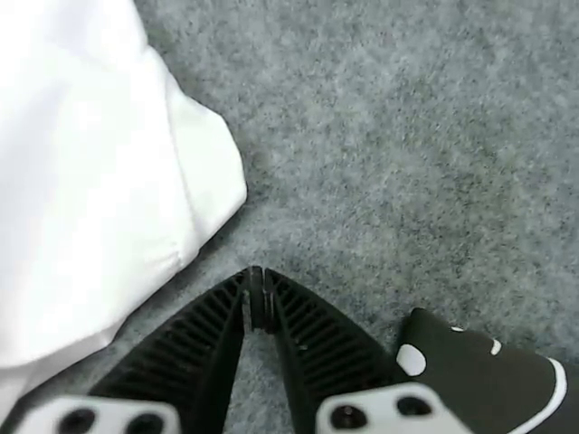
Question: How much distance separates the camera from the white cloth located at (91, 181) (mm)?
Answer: ~135 mm.

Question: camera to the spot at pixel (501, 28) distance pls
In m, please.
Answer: ~0.169 m.

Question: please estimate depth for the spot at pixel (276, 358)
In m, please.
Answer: ~0.158 m.

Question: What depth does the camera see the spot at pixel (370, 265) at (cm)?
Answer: ~16.3 cm.

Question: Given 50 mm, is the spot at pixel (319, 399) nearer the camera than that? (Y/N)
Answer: N.

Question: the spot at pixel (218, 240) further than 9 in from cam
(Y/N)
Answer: N.

